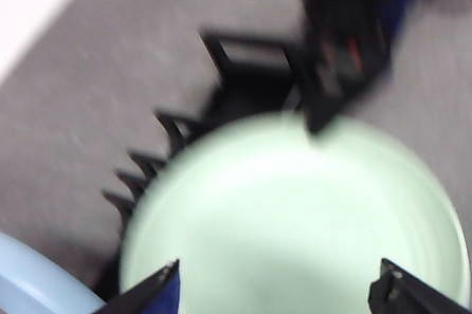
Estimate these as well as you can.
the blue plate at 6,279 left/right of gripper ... left
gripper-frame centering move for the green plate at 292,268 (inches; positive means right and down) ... (0.4, 3.9)
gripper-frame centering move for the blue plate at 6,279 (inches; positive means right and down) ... (-6.3, 3.3)
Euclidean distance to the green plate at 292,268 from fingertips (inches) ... 7.8
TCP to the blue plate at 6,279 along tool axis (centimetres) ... 13.2
